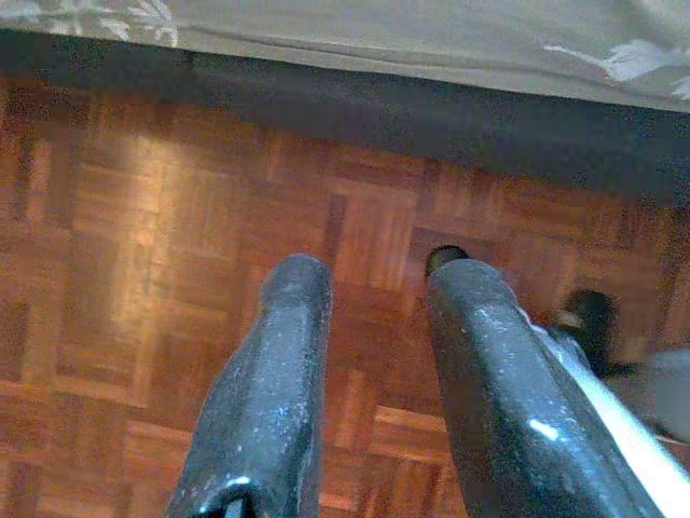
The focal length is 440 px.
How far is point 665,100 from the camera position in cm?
34.0

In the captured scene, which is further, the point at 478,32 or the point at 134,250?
the point at 134,250

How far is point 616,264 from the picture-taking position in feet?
2.13

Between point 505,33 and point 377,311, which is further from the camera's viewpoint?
point 377,311

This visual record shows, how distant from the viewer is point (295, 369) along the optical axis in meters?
0.06

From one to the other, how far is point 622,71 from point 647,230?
42.3 centimetres

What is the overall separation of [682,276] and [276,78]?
2.132 feet

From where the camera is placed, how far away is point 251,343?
6.6cm

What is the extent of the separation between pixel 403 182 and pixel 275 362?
0.61 metres

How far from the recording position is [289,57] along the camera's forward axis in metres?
0.38

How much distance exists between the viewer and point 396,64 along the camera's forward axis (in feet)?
1.16

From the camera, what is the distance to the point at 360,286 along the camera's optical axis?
66.6 centimetres

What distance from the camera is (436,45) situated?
0.32 meters

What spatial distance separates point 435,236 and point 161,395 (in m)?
0.51

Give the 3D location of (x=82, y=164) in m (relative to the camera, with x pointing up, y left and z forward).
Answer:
(0.146, 0.409, 0.660)

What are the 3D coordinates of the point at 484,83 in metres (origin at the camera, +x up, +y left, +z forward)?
(0.144, -0.112, 0.353)

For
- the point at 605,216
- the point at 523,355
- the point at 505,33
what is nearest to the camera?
the point at 523,355

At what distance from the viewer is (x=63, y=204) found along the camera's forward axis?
2.192ft

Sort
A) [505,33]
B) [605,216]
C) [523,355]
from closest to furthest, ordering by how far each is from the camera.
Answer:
[523,355]
[505,33]
[605,216]

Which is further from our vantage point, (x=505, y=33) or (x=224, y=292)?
(x=224, y=292)

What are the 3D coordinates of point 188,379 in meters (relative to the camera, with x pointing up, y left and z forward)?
(-0.193, 0.258, 0.695)

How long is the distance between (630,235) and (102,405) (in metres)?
0.87

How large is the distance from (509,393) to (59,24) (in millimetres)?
517
